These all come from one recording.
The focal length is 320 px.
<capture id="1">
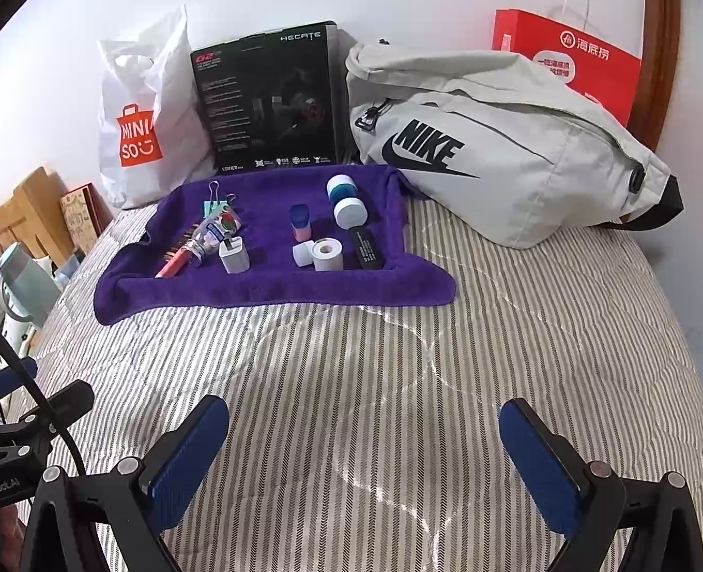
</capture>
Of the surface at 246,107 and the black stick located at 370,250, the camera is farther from the surface at 246,107.
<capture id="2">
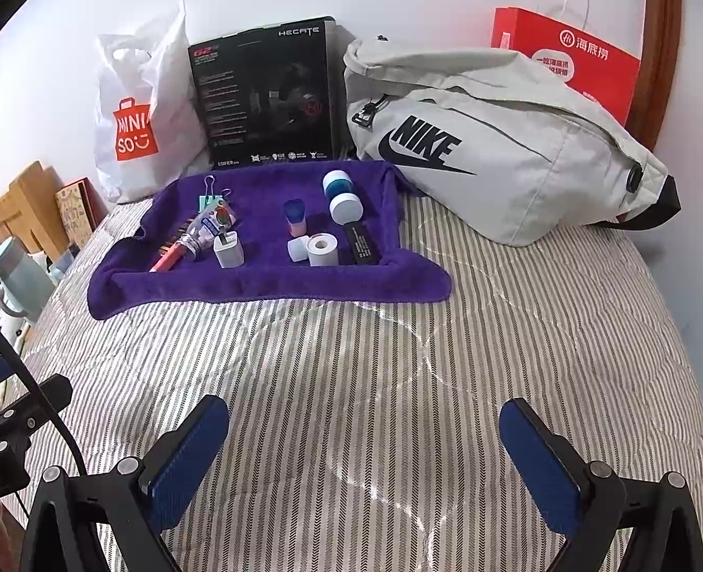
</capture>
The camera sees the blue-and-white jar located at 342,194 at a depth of 0.352 meters.
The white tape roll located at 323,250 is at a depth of 0.290 meters.
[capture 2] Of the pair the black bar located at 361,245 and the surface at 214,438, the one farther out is the black bar located at 361,245.
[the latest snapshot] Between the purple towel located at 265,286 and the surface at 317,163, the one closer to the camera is the purple towel located at 265,286.
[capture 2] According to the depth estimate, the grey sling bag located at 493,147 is 0.276 meters from the camera.
